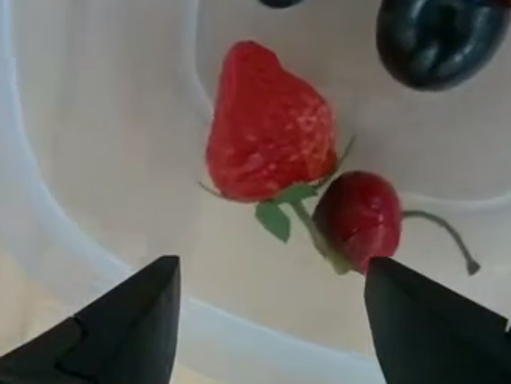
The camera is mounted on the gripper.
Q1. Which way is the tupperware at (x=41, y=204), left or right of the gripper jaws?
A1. Left

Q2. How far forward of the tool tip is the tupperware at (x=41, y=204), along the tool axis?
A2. 2 inches

